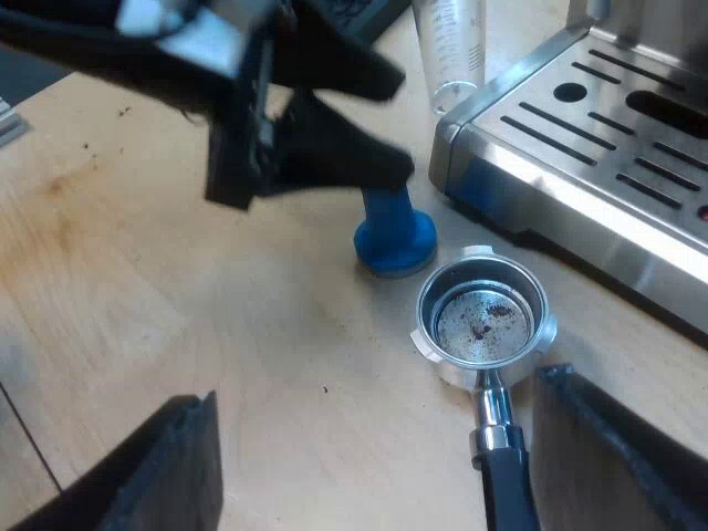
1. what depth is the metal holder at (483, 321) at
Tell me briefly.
325 millimetres, roughly.
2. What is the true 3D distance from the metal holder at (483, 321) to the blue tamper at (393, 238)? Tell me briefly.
95 millimetres
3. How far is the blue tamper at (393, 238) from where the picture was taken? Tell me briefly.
Somewhere near 398 millimetres.
